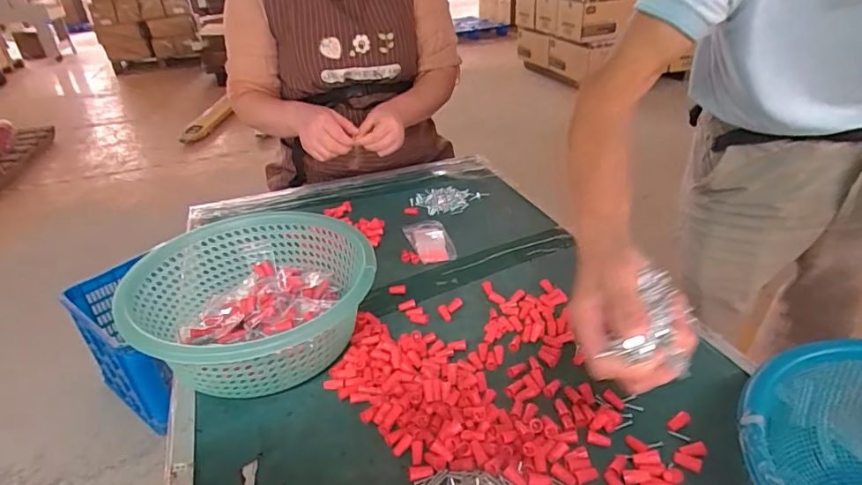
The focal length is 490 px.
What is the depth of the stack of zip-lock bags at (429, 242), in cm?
78.2
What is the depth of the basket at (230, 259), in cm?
58.8
